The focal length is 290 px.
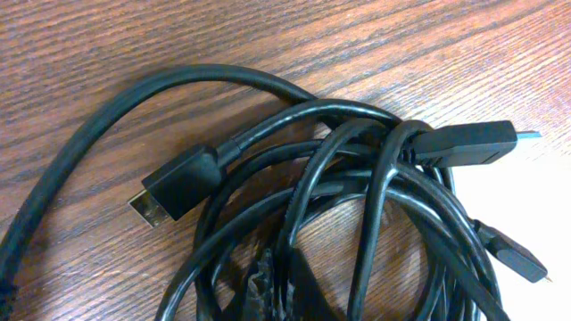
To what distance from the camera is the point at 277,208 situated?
0.332 ft

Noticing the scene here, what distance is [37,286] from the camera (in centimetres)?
9.1

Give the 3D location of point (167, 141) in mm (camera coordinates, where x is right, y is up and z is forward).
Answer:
(-42, 7, 101)

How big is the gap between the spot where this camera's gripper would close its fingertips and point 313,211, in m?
0.02

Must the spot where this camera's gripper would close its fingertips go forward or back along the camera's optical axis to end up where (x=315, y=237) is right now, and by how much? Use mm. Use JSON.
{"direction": "forward", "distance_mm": 24}

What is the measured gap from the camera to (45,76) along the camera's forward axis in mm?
90

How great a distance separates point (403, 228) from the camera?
13.1 cm

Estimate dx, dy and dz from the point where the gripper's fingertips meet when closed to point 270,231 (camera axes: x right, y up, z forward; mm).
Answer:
(-5, 7, 17)

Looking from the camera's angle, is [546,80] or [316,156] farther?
[546,80]

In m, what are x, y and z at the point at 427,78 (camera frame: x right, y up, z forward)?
(0.066, 0.039, 0.134)

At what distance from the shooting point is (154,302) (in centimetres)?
10.2

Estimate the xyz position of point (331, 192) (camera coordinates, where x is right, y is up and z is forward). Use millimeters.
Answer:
(16, -11, 104)

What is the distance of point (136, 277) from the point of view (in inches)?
3.93

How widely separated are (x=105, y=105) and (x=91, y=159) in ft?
0.06

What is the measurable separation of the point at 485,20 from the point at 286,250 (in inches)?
5.90

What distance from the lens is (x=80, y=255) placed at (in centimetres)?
9.4

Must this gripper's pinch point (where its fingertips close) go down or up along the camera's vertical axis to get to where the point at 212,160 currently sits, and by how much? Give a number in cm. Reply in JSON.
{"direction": "up", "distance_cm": 3.4}

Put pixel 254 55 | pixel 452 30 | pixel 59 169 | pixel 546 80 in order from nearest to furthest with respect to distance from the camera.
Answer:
pixel 59 169 → pixel 254 55 → pixel 452 30 → pixel 546 80

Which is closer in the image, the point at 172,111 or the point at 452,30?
the point at 172,111

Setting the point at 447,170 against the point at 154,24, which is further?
the point at 447,170

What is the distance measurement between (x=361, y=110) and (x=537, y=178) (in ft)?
0.40

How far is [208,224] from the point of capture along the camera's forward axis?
101 mm

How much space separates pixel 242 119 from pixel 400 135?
0.185 feet

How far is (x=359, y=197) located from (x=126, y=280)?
0.09m

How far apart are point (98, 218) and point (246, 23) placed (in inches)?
3.39

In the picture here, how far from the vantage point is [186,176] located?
90mm

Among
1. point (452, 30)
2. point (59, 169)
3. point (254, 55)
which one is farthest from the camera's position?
point (452, 30)
